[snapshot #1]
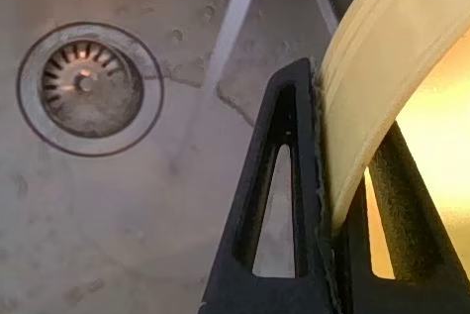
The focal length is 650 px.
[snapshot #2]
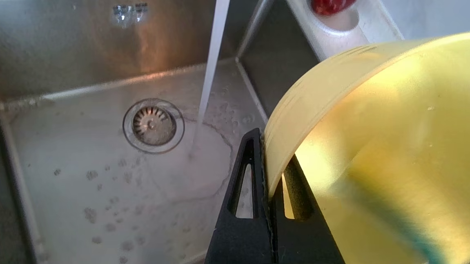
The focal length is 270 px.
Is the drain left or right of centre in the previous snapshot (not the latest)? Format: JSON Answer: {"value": "left"}
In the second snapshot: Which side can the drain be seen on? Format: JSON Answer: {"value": "left"}
